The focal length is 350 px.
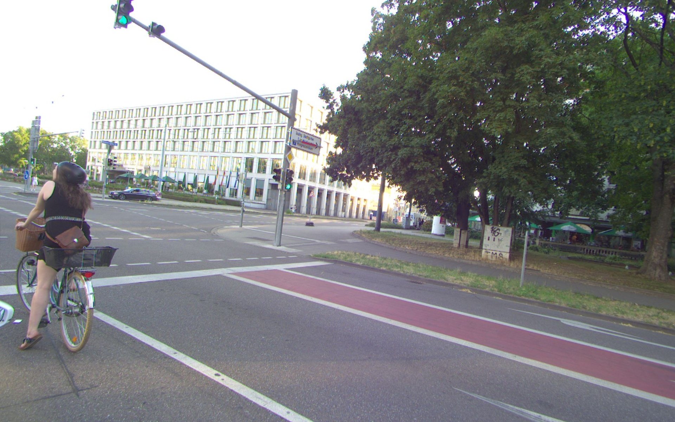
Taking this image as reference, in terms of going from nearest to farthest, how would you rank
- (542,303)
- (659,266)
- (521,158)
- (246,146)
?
(542,303), (521,158), (659,266), (246,146)

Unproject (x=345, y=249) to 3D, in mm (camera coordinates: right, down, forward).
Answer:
(308, 1285, 15910)

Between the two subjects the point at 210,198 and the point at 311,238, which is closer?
the point at 311,238

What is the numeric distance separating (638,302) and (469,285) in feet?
17.6

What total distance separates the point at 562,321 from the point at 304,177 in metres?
69.1

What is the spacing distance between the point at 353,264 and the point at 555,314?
231 inches

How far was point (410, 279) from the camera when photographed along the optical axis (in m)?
10.6

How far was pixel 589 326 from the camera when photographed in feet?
23.6

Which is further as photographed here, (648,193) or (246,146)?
(246,146)

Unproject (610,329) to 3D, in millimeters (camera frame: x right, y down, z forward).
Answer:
(5668, 2191, 7242)

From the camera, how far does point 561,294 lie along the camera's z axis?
10.2 m

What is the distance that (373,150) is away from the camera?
53.9ft

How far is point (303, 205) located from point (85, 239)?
236ft

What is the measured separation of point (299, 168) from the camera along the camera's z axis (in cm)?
7250

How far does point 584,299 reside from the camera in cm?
1007

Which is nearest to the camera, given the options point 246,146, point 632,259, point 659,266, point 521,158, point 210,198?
point 521,158

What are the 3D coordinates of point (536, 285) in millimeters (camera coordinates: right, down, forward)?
(6264, 1995, 11024)

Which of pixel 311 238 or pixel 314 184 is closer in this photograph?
pixel 311 238

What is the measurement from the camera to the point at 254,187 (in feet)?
238

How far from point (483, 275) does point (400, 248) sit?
18.2 ft

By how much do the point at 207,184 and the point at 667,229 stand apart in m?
75.0

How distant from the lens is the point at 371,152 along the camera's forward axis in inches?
639

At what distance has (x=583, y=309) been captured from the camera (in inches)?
336
